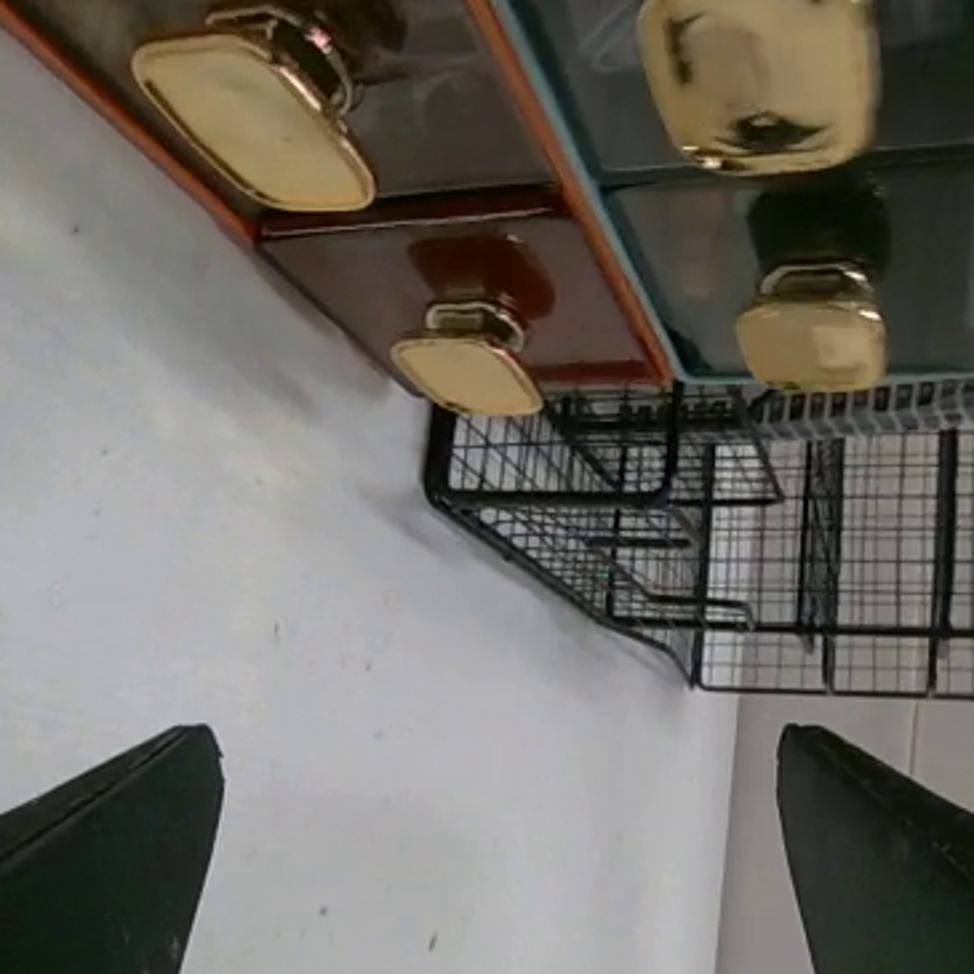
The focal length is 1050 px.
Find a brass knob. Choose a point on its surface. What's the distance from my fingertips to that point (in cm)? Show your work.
Where the fingertips would meet: pixel (489, 745), depth ≈ 14.9 cm
Brass knob: pixel (764, 62), depth ≈ 13.4 cm
Forward = object depth − fingertip depth = 13.4 − 14.9 = -1.5 cm
Right of the fingertips ≈ 3.6 cm
Down from the fingertips ≈ -9.0 cm
Straight-line distance = √(forward² + right² + down²) = √((-1.5)² + 3.6² + (-9.0)²) = 9.8 cm
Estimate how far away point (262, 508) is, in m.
0.230
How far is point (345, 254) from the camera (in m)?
0.212
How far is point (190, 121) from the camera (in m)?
0.161
